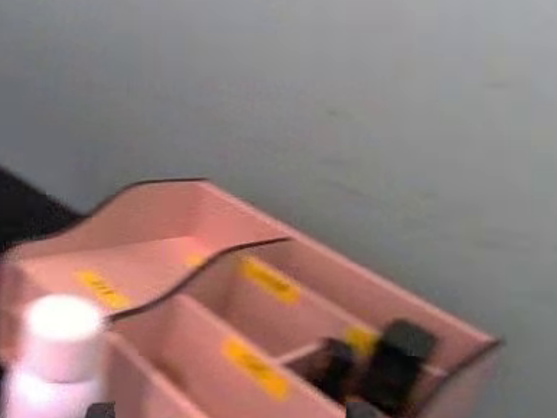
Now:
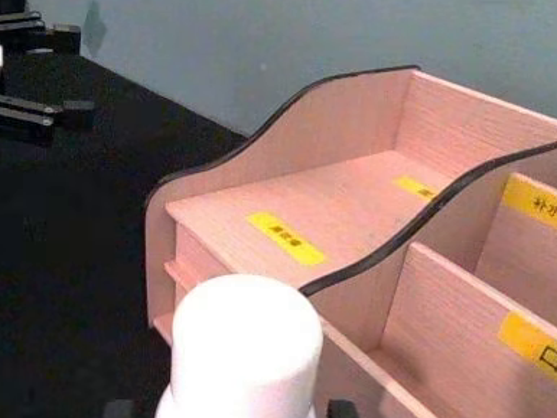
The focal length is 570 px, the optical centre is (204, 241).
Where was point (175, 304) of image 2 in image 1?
[18, 336]
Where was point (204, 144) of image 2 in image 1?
[49, 218]
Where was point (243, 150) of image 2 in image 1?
[78, 226]
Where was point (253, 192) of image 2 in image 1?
[83, 257]
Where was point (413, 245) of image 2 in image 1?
[180, 295]
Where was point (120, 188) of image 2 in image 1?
out of view
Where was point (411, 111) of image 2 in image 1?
[200, 209]
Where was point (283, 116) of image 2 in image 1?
[108, 205]
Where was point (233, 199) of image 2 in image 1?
[68, 261]
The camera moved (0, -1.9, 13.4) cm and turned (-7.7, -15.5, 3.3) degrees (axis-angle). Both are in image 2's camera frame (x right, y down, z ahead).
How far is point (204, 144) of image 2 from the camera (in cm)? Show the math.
Match in image 1: (49, 218)
Lens distortion: small
Without the rotation = (49, 218) rotated by (7.7, 15.5, -3.3) degrees = (203, 147)
Shift in y = 147 - 144 = 3 px, too small to triangulate
Estimated depth: about 58.7 cm
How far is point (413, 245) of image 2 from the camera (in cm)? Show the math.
Match in image 1: (180, 295)
Lens distortion: small
Without the rotation = (180, 295) rotated by (7.7, 15.5, -3.3) degrees = (337, 215)
Shift in x = 337 - 413 = -76 px
Pixels from centre = 337 - 204 = 133 px
Depth = (focal length * move right - pixels from centre * move ahead) / shift = (570 * 0 - 133 * 13.4) / (-76) = (0 - 1782.2) / (-76) = -1782.2 / (-76) = 23.4 cm
